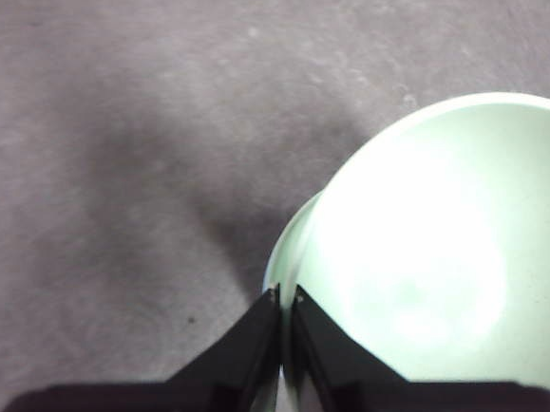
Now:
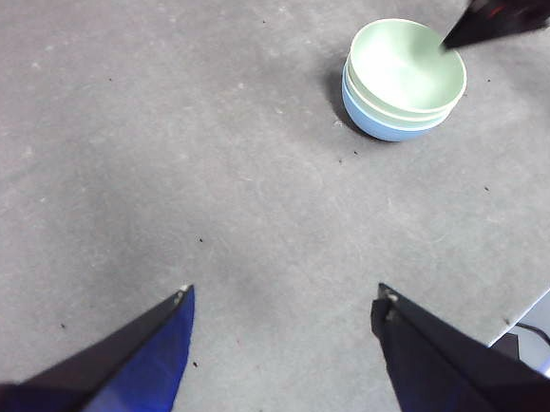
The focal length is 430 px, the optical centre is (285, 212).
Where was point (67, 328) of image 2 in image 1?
out of view
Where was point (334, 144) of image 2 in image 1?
hidden
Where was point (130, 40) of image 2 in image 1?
out of view
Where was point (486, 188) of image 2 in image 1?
out of view
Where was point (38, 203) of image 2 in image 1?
out of view
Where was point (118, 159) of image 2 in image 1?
[48, 174]
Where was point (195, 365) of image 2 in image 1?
out of view
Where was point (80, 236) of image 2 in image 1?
out of view
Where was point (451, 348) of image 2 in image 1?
on the gripper
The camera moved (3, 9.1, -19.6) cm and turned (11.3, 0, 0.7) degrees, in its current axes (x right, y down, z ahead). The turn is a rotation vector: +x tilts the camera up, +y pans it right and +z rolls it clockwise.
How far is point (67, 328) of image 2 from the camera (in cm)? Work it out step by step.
Match in image 1: out of view, so can't triangulate
Depth ≈ 39.1 cm
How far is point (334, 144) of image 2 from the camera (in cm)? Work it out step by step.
Match in image 1: hidden, so can't triangulate
Depth ≈ 52.8 cm
